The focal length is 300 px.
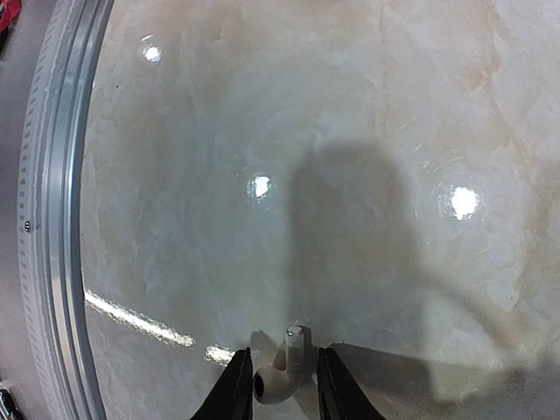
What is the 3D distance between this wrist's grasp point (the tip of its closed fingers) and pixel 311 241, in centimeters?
4.3

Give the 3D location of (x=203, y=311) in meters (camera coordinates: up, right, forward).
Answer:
(-0.043, -0.033, 0.117)

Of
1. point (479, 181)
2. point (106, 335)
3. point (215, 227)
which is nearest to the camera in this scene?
point (479, 181)

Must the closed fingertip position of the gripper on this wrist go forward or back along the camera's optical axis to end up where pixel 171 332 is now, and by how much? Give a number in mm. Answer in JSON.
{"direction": "forward", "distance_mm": 32}

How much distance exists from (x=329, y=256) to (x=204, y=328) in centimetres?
6.3

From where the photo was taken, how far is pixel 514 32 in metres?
0.068

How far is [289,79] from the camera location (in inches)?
4.00

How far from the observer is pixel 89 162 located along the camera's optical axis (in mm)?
152

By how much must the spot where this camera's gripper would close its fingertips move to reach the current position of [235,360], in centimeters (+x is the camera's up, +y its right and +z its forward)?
(0.6, -1.5, -1.0)

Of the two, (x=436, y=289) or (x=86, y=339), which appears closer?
(x=436, y=289)

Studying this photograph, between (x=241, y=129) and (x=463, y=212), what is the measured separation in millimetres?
82

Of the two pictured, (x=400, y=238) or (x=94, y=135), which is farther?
(x=94, y=135)

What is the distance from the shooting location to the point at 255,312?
10.7 centimetres

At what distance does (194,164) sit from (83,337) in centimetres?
15.4

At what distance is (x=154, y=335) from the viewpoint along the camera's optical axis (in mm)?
130

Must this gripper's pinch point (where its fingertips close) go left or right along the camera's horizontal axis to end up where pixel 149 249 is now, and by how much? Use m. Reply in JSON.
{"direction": "left", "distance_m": 0.063}

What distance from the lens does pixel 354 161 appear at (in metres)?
0.093

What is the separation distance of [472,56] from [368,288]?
0.277ft

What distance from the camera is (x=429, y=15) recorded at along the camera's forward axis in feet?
0.263

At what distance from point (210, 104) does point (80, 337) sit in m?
0.182

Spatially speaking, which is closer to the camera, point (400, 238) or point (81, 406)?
point (400, 238)

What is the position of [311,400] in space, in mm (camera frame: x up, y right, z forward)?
(-73, 12, 98)

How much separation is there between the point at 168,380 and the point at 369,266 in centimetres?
11.6

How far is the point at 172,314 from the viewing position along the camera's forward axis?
4.89 inches

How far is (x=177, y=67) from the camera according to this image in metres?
0.124

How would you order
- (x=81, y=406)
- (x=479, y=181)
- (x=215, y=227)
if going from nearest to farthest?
1. (x=479, y=181)
2. (x=215, y=227)
3. (x=81, y=406)

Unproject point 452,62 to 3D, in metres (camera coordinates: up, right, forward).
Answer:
(0.048, 0.056, 0.078)
